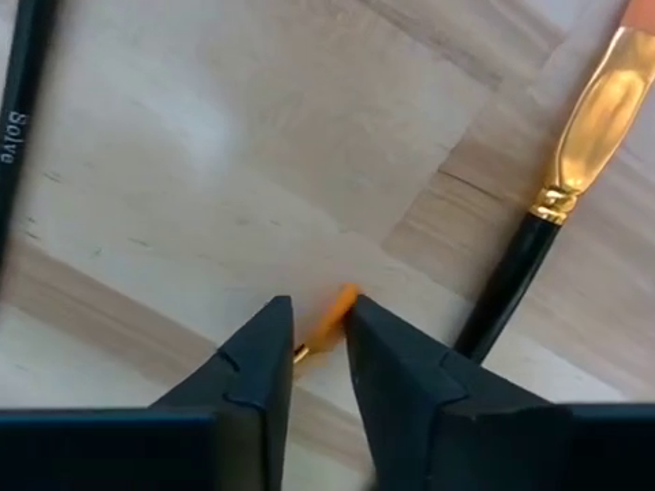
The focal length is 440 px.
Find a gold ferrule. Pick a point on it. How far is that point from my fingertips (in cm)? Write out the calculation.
Where the fingertips would meet: pixel (328, 316), depth ≈ 10.9 cm
Gold ferrule: pixel (618, 87), depth ≈ 8.8 cm
Ahead = object depth - fingertip depth = 8.8 - 10.9 = -2.1 cm
Right of the fingertips ≈ 5.6 cm
Down from the fingertips ≈ -4.9 cm
Straight-line distance = √(ahead² + right² + down²) = √((-2.1)² + 5.6² + (-4.9)²) = 7.7 cm
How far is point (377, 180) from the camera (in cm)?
10.1
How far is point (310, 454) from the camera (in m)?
0.130
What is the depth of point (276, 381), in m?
0.072
